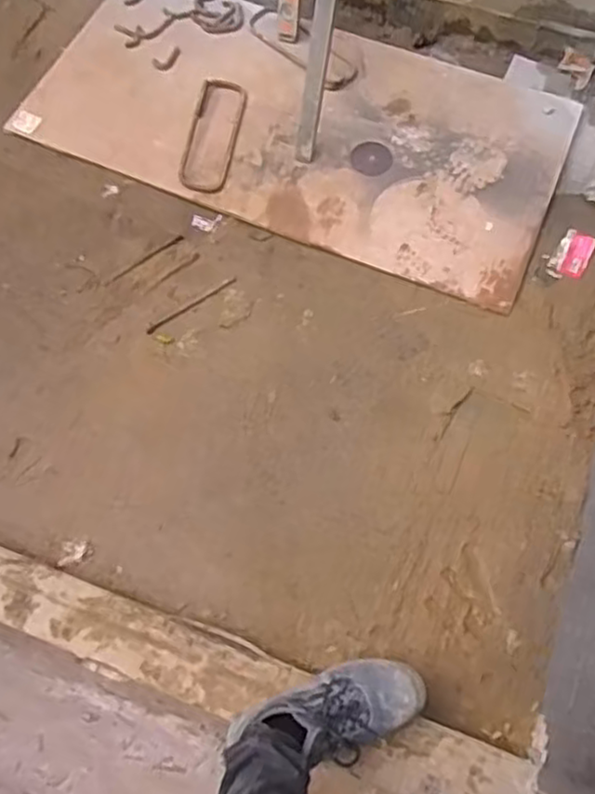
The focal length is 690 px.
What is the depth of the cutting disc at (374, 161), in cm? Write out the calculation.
Endpoints: (349, 158), (393, 158)
Physical size ≈ 10.1 cm
Apparent size = 393 - 349 = 44 px
Distance from the camera = focal length × physical size / apparent size = 690 × 10.1 / 44 = 158.4 cm
